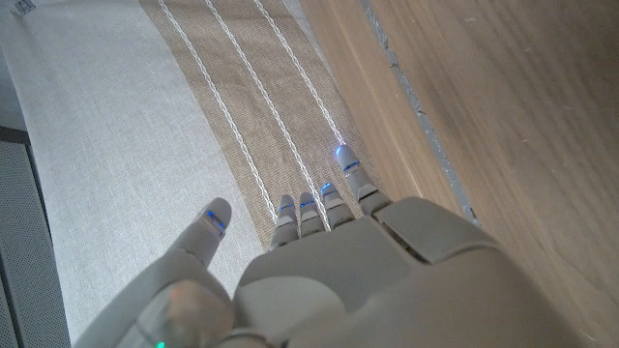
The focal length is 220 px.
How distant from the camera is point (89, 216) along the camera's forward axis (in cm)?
54.4

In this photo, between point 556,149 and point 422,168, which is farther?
point 422,168

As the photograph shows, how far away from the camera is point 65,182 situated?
56.4cm

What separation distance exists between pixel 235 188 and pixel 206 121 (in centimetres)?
17.9

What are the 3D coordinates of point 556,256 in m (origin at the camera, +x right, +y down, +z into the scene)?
(0.183, 0.052, 0.158)

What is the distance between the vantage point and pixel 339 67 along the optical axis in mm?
449

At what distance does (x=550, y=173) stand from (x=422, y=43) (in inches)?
5.29

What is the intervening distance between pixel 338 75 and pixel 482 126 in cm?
36.7

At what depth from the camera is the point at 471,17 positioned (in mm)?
144

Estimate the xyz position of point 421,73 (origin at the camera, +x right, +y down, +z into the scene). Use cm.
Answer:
(11.6, -9.6, 21.5)

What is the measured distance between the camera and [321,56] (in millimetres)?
535

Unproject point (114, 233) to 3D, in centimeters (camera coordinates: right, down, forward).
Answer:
(-46.6, 12.3, 53.1)

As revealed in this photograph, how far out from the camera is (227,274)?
0.49 metres

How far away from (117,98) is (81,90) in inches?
4.58

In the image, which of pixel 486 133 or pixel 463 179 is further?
pixel 463 179

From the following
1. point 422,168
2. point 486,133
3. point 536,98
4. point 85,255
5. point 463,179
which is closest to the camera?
point 536,98

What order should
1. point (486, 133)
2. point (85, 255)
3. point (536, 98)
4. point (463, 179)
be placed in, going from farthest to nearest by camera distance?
point (85, 255) > point (463, 179) > point (486, 133) > point (536, 98)

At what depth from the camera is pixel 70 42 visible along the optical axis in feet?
2.05

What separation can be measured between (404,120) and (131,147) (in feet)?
2.11

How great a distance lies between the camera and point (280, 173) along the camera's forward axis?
1.663 feet

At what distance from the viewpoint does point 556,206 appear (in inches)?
5.60

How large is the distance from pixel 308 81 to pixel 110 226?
1.929 ft
